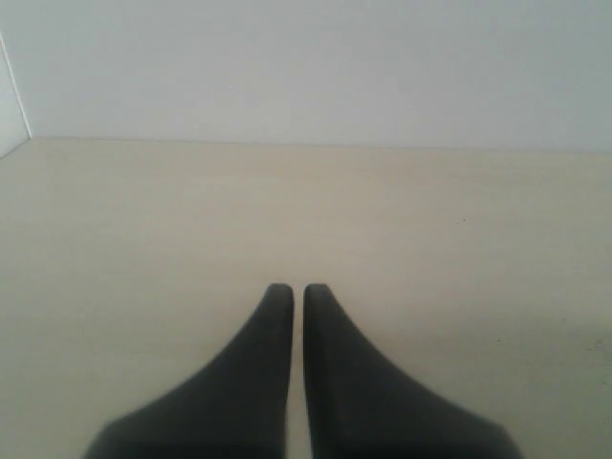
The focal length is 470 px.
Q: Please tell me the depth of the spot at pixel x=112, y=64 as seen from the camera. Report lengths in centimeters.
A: 64.5 centimeters
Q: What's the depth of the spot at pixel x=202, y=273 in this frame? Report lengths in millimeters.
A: 440 millimeters
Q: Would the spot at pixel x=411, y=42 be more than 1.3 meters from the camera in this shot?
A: No
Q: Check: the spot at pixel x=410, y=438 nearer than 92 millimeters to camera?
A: Yes
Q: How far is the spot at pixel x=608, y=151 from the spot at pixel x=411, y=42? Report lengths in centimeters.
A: 32.9 centimeters
